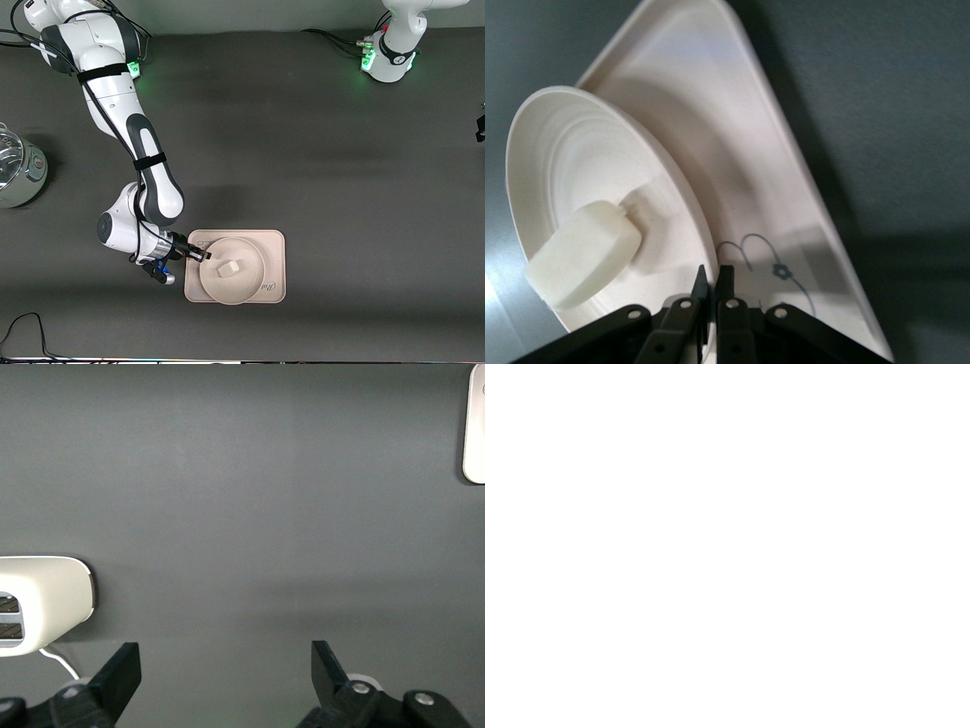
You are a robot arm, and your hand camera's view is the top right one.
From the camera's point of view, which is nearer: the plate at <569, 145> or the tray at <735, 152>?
the tray
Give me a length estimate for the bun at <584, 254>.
0.071 meters
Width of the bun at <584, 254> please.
0.048 meters
